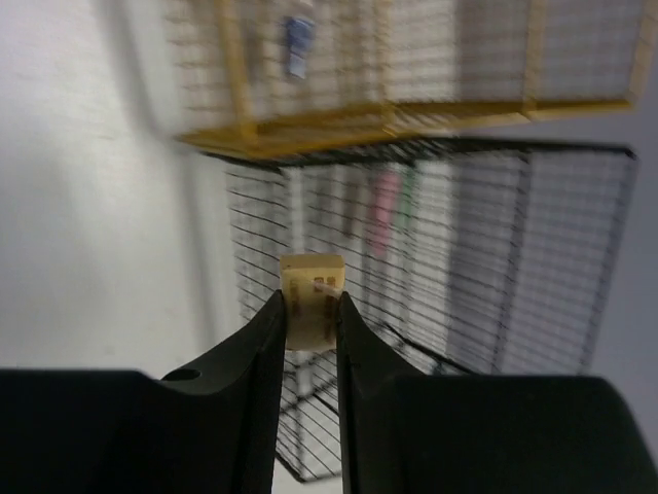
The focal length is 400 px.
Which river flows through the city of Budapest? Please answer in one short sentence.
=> The Danube flows through Budapest.
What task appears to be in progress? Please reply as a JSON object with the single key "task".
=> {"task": "moving a small object into or out of a wire basket"}
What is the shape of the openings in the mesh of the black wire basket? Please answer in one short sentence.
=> The openings in the mesh are roughly rectangular.
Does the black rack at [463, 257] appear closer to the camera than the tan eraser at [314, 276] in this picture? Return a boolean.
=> false
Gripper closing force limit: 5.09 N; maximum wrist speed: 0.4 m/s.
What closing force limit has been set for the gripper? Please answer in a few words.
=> 5.09 N
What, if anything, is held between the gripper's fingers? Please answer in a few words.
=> A small tan block
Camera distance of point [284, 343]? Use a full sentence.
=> The camera depth at point [284, 343] is 13.4 cm.
